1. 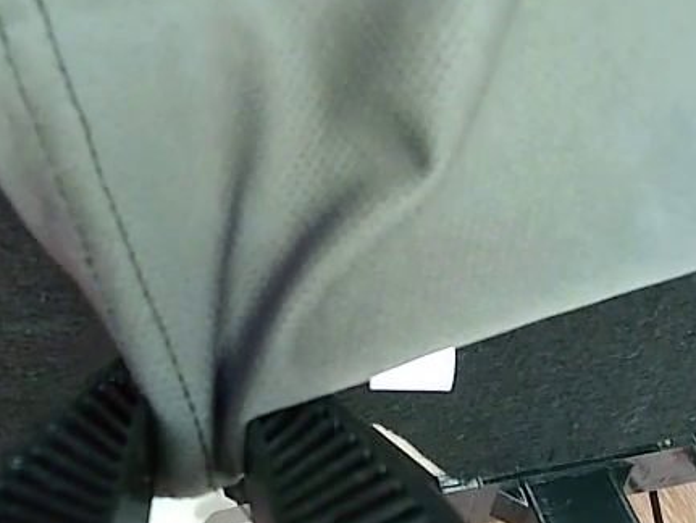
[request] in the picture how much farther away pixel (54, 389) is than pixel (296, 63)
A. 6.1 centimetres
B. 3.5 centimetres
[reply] B. 3.5 centimetres
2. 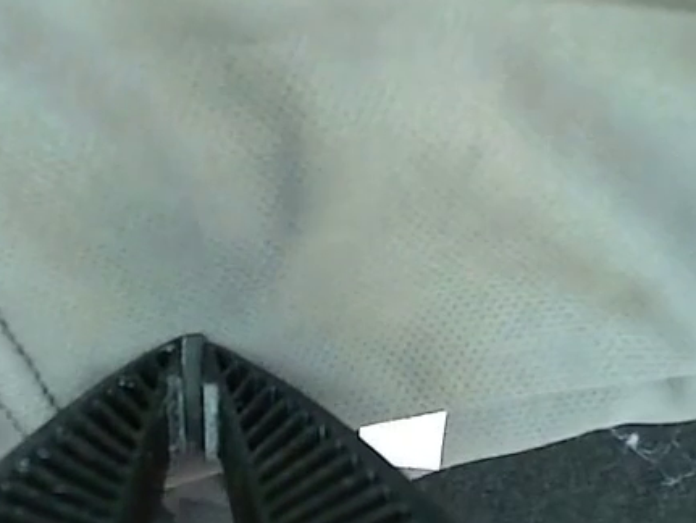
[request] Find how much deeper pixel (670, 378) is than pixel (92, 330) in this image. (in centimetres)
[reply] 2.2 centimetres
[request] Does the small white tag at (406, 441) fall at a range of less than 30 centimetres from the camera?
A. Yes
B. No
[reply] A. Yes
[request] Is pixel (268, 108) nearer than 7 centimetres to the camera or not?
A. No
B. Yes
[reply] A. No
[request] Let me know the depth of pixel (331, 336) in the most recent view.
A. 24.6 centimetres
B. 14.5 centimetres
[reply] B. 14.5 centimetres
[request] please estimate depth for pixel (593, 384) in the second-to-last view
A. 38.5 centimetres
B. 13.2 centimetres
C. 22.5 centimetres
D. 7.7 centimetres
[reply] C. 22.5 centimetres
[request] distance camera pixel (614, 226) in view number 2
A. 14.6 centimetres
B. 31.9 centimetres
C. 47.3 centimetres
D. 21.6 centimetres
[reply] A. 14.6 centimetres
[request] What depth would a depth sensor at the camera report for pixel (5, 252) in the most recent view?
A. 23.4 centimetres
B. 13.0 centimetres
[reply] B. 13.0 centimetres
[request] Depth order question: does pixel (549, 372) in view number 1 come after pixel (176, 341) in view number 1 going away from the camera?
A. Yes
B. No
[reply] A. Yes
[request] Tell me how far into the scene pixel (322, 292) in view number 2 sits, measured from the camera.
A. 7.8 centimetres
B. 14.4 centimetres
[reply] B. 14.4 centimetres
